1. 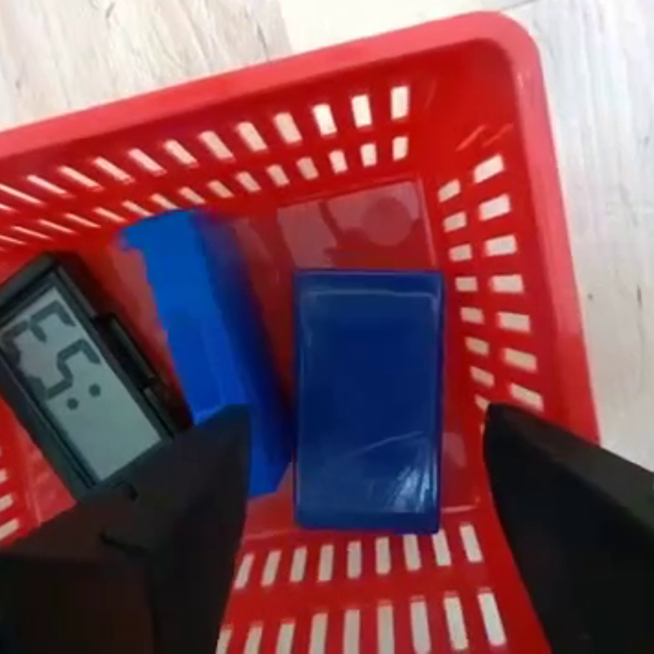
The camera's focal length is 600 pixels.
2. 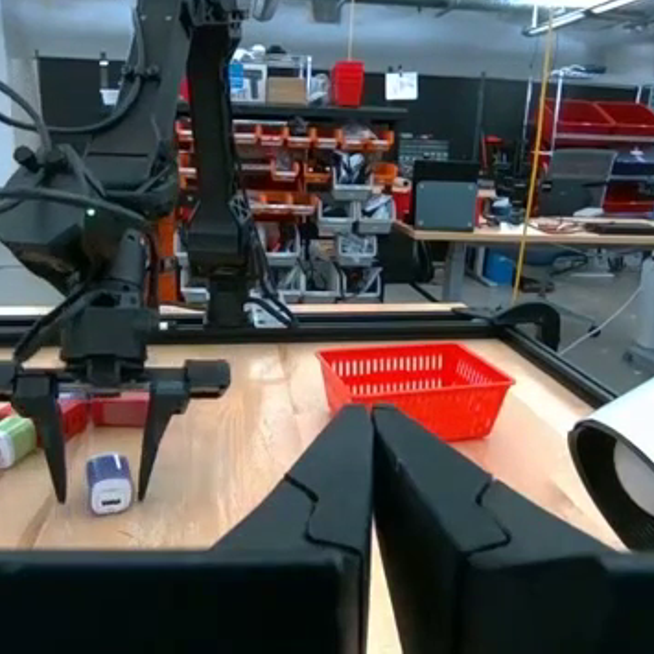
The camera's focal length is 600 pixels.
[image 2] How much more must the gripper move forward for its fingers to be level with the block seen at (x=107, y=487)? Roughly 25.2 centimetres
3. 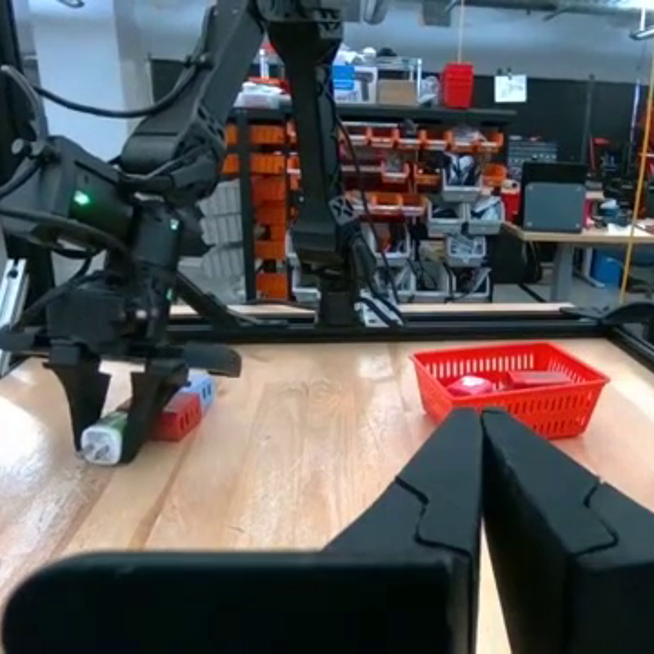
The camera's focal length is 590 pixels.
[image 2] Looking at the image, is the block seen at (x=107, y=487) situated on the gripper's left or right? Left
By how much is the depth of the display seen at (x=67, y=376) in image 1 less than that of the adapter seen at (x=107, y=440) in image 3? 30.2 centimetres
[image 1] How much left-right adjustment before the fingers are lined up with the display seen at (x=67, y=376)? 7.5 centimetres left
